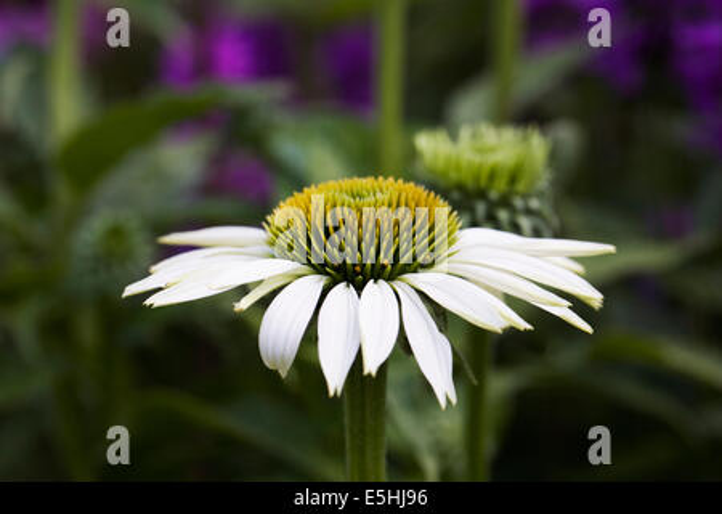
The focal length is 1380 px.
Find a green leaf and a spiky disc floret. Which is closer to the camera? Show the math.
Green leaf: pixel (138, 129), depth ≈ 39.4 cm
Spiky disc floret: pixel (363, 228), depth ≈ 25.6 cm
Compare the depths: 25.6 < 39.4
Answer: spiky disc floret
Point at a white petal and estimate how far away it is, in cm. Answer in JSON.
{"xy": [530, 243], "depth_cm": 26.2}
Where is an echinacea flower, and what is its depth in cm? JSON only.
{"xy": [374, 275], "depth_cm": 25.2}
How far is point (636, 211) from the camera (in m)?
0.477
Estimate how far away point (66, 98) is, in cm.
43.4
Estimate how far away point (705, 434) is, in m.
0.398
